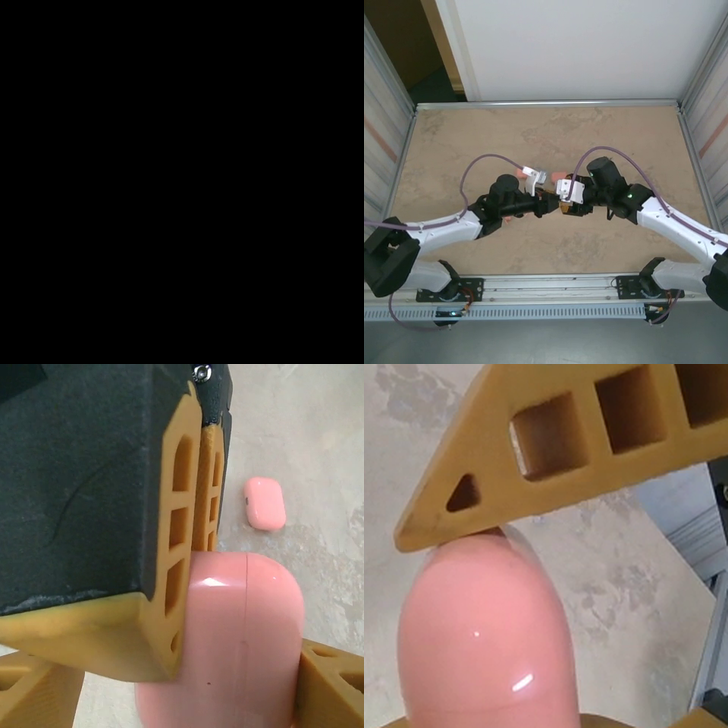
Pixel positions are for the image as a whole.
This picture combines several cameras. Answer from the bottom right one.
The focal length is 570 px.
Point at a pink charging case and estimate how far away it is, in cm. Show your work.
Pixel: (489, 699)
Endpoints: (408, 719), (576, 699)
Span in the image = √((576 − 408)² + (719 − 699)²) = 169 px
True span ≈ 1.9 cm
Distance = focal length × true span ÷ span in the image = 570 × 1.9 ÷ 169 = 6.4 cm
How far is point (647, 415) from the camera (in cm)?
7.9
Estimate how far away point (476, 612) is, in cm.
6.3
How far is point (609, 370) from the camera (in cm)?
7.7
